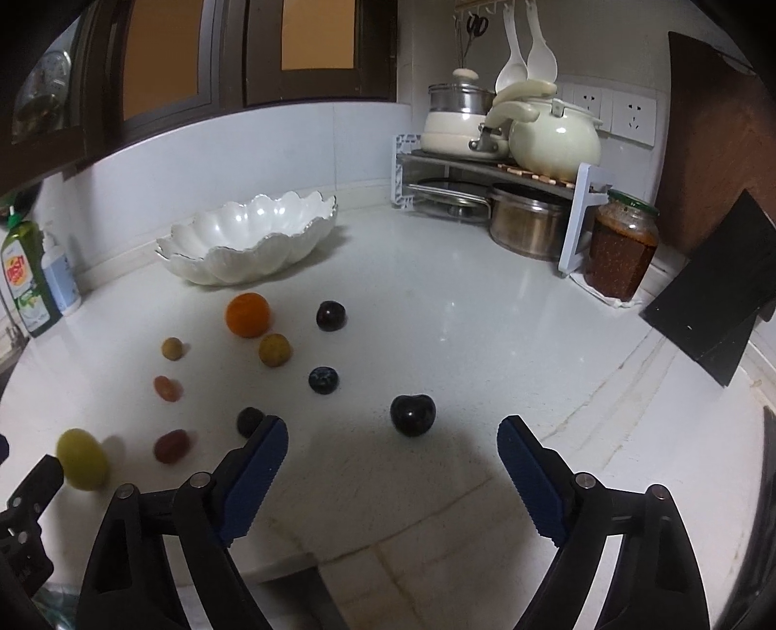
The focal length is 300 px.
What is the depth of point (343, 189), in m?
0.583
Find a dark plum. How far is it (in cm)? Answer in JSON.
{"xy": [412, 415], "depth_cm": 18.0}
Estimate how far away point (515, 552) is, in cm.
12.1
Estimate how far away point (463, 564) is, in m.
0.120
